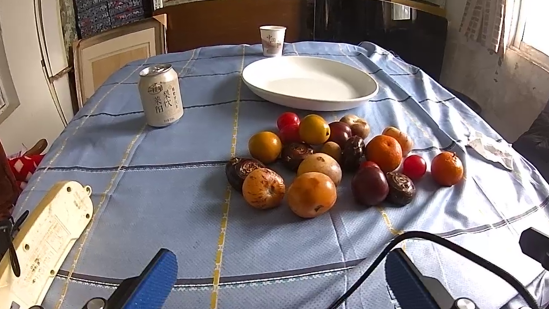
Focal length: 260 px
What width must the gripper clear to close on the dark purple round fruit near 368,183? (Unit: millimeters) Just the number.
37
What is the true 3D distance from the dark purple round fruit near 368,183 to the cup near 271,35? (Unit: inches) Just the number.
21.6
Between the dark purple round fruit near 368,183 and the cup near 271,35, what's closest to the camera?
dark purple round fruit
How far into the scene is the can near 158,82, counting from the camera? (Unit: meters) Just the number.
0.321
